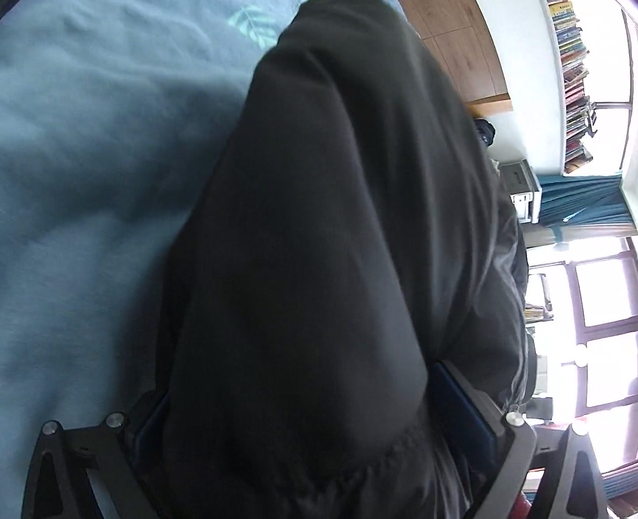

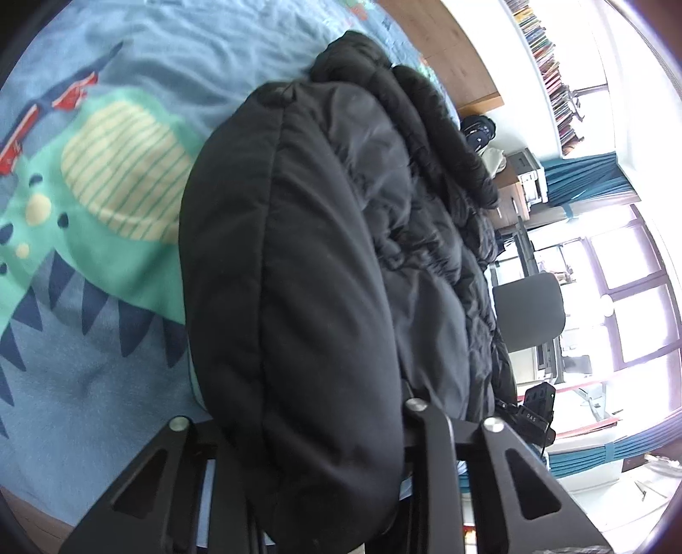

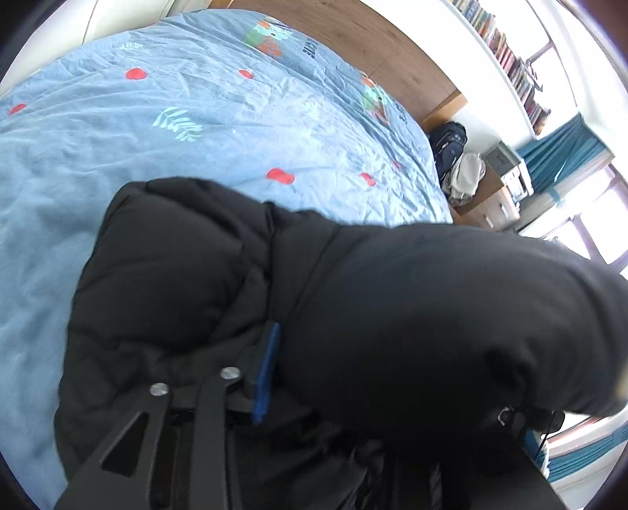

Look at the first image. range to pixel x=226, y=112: 12.2cm
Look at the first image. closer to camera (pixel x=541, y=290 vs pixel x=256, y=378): pixel x=256, y=378
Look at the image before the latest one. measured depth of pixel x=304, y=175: 8.3cm
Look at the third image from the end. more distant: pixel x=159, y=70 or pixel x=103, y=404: pixel x=159, y=70
